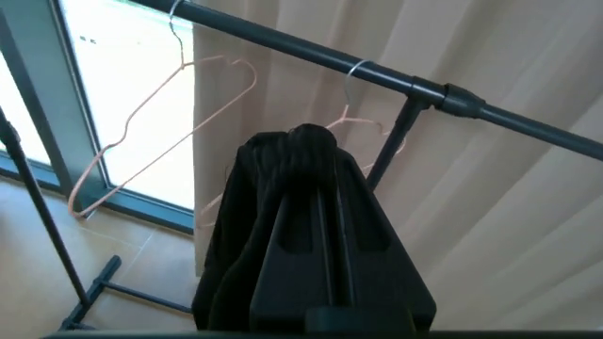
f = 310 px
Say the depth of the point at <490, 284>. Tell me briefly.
Seen from the camera, the point at <490, 284> lies at a depth of 96.5 centimeters.
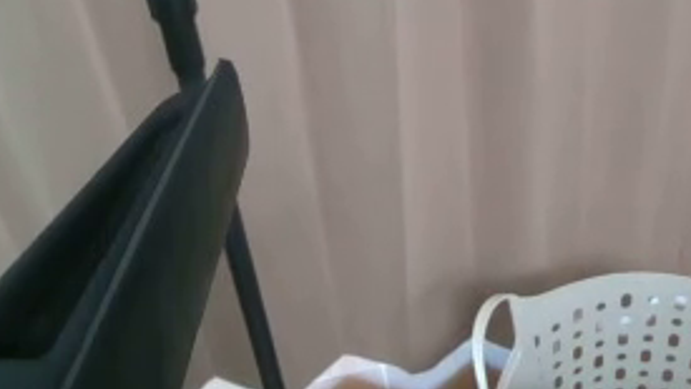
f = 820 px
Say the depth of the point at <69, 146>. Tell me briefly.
Seen from the camera, the point at <69, 146> lies at a depth of 100.6 centimeters.
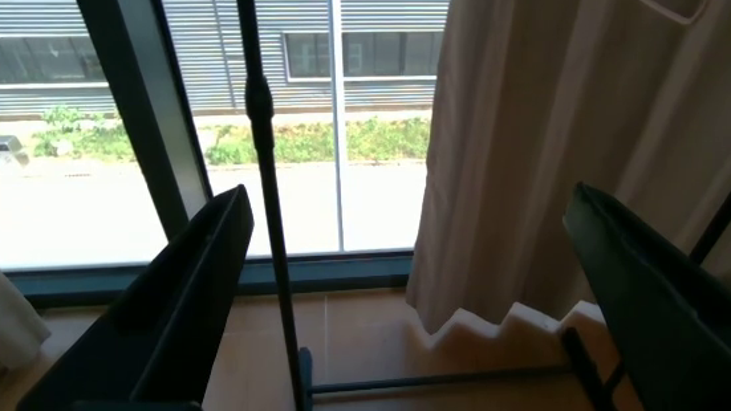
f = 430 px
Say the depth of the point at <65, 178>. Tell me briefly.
Seen from the camera, the point at <65, 178> lies at a depth of 118.6 centimeters.
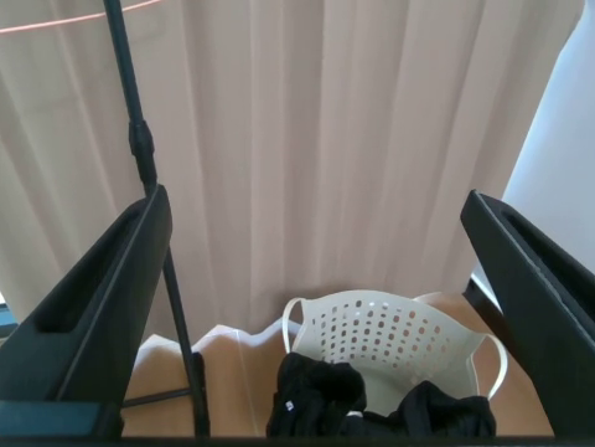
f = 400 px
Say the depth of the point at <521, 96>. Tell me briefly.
Seen from the camera, the point at <521, 96> lies at a depth of 107.1 centimeters.
